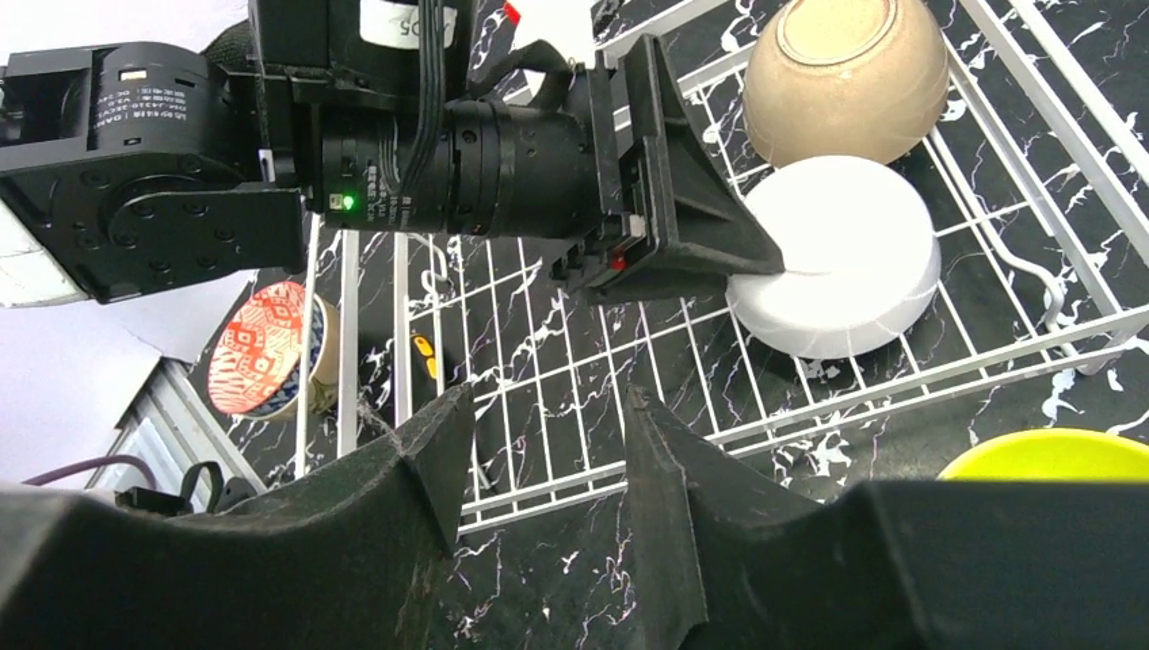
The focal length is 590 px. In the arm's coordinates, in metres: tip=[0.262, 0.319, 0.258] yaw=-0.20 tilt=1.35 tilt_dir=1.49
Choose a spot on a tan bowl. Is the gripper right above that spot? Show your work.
Tan bowl: pixel (847, 81)
Going straight down, the gripper lands at: (749, 516)
Offset right in the image: about 0.099 m
Offset up in the image: about 0.196 m
Image right, in the arm's axes = (cos(yaw), sin(yaw)) = (cos(-0.20), sin(-0.20)) = (0.980, -0.199)
Image up, in the arm's axes = (-sin(yaw), cos(yaw)) = (0.199, 0.980)
Move = offset right * image right + offset up * image up = 0.099 * (0.980, -0.199) + 0.196 * (0.199, 0.980) = (0.136, 0.172) m
Target = tip + move = (0.262, 0.319) + (0.136, 0.172) = (0.398, 0.491) m
Distance to move = sqrt(0.136^2 + 0.172^2) = 0.219 m
Lined up (within 0.02 m)? 0.219 >= 0.02, so no
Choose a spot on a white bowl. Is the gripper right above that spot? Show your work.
White bowl: pixel (835, 206)
Going straight down, the gripper lands at: (749, 516)
Offset right in the image: about 0.079 m
Offset up in the image: about 0.127 m
Image right, in the arm's axes = (cos(yaw), sin(yaw)) = (cos(-0.20), sin(-0.20)) = (0.980, -0.199)
Image up, in the arm's axes = (-sin(yaw), cos(yaw)) = (0.199, 0.980)
Move = offset right * image right + offset up * image up = 0.079 * (0.980, -0.199) + 0.127 * (0.199, 0.980) = (0.103, 0.109) m
Target = tip + move = (0.262, 0.319) + (0.103, 0.109) = (0.365, 0.428) m
Distance to move = sqrt(0.103^2 + 0.109^2) = 0.150 m
Lined up (within 0.02 m)? 0.150 >= 0.02, so no
